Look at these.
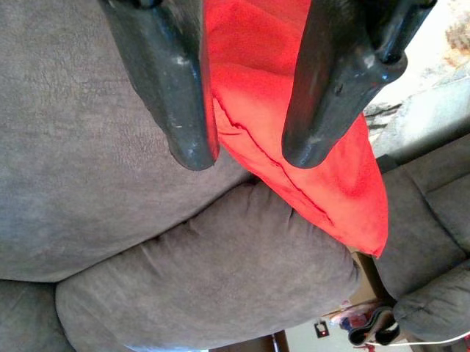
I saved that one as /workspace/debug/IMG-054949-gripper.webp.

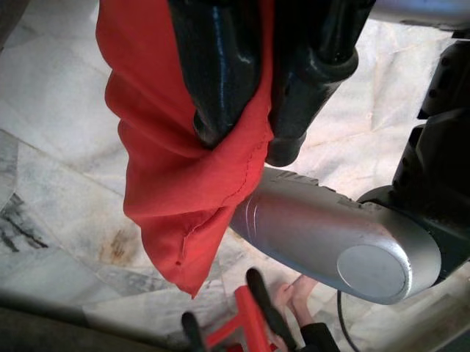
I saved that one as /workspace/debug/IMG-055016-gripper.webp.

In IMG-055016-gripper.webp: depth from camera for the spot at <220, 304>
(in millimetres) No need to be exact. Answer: 1245 millimetres
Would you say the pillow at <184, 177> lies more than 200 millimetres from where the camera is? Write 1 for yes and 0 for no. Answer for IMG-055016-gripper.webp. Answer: 0
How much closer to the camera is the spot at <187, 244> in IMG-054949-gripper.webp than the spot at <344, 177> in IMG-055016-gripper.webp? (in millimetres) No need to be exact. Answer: 671 millimetres
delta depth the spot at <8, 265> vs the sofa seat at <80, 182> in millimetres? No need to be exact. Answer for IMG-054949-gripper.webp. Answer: 127 millimetres
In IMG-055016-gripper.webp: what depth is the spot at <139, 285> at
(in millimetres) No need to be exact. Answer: 1074 millimetres
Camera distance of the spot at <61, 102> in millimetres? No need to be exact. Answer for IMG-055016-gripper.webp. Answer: 729 millimetres
